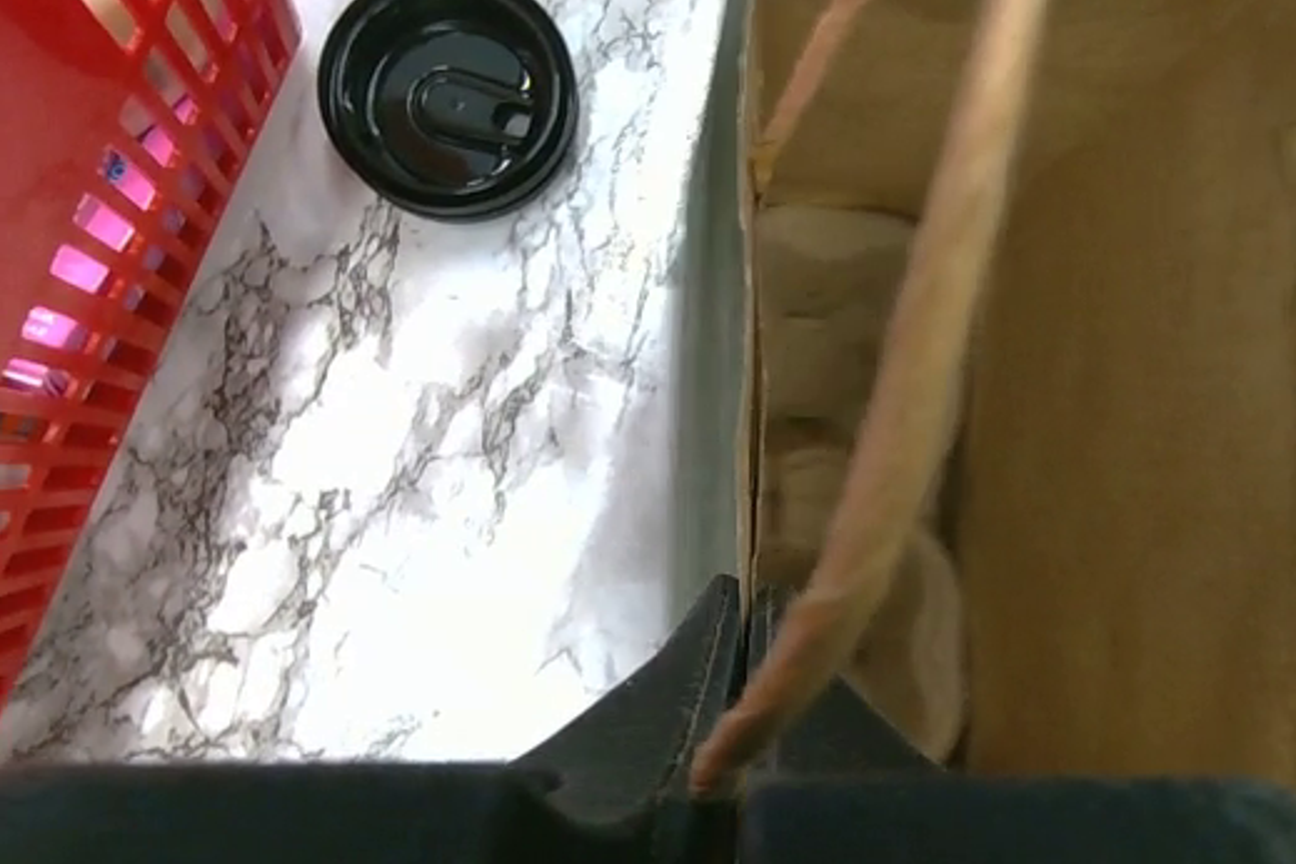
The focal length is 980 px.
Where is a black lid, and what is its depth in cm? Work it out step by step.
Position in the image: (450, 106)
Endpoints: (363, 179), (536, 6)
Size in pixels = √((536 − 363)² + (179 − 6)²) = 245 px
Real size ≈ 8.9 cm
Depth = focal length × real size ÷ size in pixels = 980 × 8.9 ÷ 245 = 35.6 cm
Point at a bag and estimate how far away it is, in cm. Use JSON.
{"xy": [1139, 93], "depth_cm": 23.7}
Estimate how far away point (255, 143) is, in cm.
36.9
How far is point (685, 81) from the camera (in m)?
0.399
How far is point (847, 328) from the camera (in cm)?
36.2
